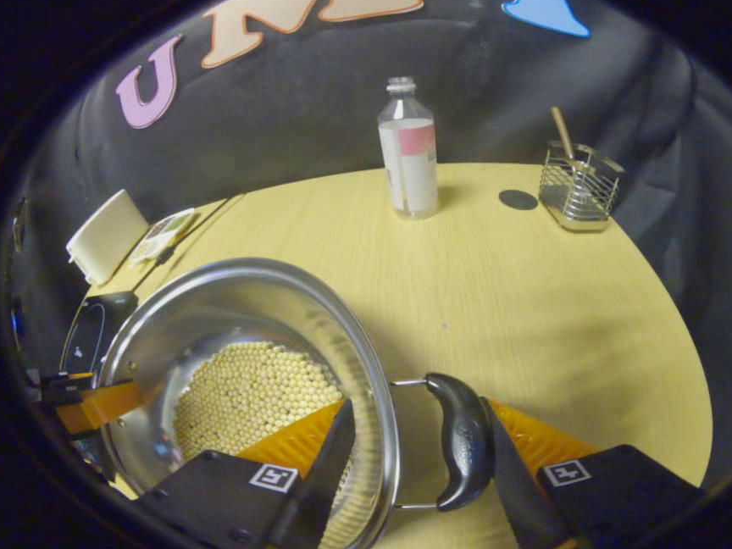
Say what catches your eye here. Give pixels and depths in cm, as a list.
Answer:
- bottle (408, 150): 24.8 cm

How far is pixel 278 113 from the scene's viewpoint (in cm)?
36.3

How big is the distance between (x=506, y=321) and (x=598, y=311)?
95 millimetres

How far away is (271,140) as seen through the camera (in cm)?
40.8

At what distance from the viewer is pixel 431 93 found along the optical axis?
1.040ft

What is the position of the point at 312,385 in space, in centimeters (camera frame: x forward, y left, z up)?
(18.9, 4.4, -9.4)

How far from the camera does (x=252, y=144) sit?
1.357 ft

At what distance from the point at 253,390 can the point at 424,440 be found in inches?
5.67

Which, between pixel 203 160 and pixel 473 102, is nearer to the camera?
pixel 473 102

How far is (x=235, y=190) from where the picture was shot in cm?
50.3

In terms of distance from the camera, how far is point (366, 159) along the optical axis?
0.432m

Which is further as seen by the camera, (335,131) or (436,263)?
(335,131)

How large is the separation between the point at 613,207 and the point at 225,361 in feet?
2.430

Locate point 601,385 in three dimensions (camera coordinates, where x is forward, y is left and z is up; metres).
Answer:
(0.131, -0.175, -0.095)

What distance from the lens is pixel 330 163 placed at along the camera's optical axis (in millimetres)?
444

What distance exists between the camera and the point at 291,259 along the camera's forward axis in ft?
1.035

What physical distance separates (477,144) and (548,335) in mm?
365

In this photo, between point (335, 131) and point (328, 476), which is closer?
point (328, 476)
